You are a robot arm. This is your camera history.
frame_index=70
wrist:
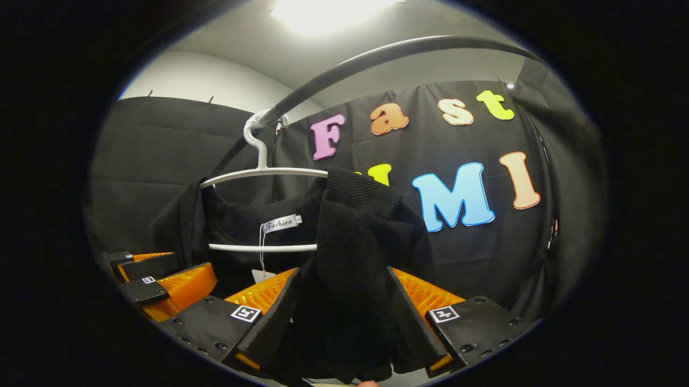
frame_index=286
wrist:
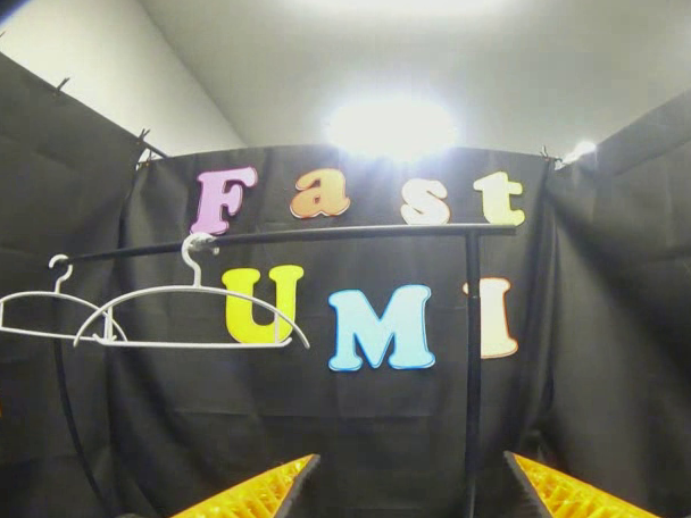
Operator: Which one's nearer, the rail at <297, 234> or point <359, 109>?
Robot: rail at <297, 234>
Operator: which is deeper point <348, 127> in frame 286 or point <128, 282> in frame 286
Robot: point <348, 127> in frame 286
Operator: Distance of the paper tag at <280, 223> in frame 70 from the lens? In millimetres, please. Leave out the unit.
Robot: 190
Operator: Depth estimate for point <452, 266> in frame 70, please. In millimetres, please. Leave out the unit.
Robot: 599
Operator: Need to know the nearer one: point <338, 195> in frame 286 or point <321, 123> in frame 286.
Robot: point <338, 195> in frame 286
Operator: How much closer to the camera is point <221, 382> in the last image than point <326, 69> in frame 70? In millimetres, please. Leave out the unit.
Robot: 487
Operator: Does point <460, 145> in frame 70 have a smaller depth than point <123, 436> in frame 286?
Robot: Yes
